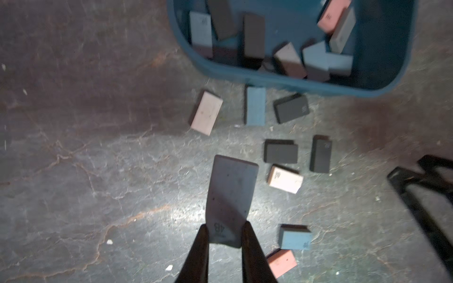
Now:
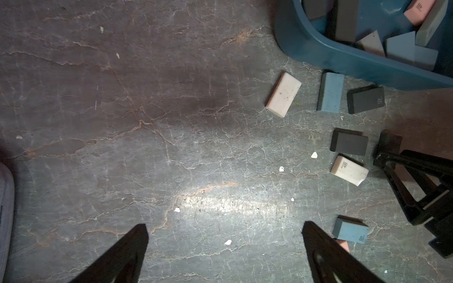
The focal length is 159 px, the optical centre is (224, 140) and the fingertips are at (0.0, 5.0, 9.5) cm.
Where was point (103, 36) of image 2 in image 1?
[6, 74]
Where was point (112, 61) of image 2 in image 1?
[19, 98]
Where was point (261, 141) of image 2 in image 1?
[191, 161]
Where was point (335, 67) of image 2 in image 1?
[254, 82]
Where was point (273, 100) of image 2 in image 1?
[195, 120]
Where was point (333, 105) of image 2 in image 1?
[257, 118]
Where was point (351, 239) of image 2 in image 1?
[295, 247]
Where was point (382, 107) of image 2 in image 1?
[309, 114]
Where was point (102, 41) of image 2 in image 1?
[5, 79]
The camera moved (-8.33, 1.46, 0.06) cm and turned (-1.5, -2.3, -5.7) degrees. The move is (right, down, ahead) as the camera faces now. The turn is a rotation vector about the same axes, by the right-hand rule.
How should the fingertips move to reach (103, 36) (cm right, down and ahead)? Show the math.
Match in image 1: (6, 74)
Lens distortion: small
Without the rotation = (6, 74) rotated by (1.5, 2.3, 5.7) degrees = (28, 52)
Shift in x = 28 - 103 = -75 px
Pixels from centre = 28 - 224 = -196 px
Depth = (focal length * move right - pixels from centre * move ahead) / shift = (159 * (-8.33) - (-196) * 0.06) / (-75) = (-1324.47 - (-11.76)) / (-75) = -1312.71 / (-75) = 17.5 cm
Right of the camera ≈ -13.4 cm
Down from the camera ≈ -10.7 cm
From the fingertips = (right, down, depth) - fingertips = (-13.4, -10.7, 17.5) - (0.0, 5.0, 9.5) = (-13.4, -15.7, 8.0) cm
If I closed now, would that point be between the fingertips? no
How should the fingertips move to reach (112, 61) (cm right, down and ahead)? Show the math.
Match in image 1: (19, 98)
Lens distortion: small
Without the rotation = (19, 98) rotated by (1.5, 2.3, 5.7) degrees = (39, 77)
Shift in x = 39 - 112 = -73 px
Pixels from centre = 39 - 224 = -185 px
Depth = (focal length * move right - pixels from centre * move ahead) / shift = (159 * (-8.33) - (-185) * 0.06) / (-73) = (-1324.47 - (-11.1)) / (-73) = -1313.37 / (-73) = 18.0 cm
Right of the camera ≈ -12.8 cm
Down from the camera ≈ -8.4 cm
From the fingertips = (right, down, depth) - fingertips = (-12.8, -8.4, 18.0) - (0.0, 5.0, 9.5) = (-12.8, -13.4, 8.5) cm
If I closed now, would that point be between the fingertips? no
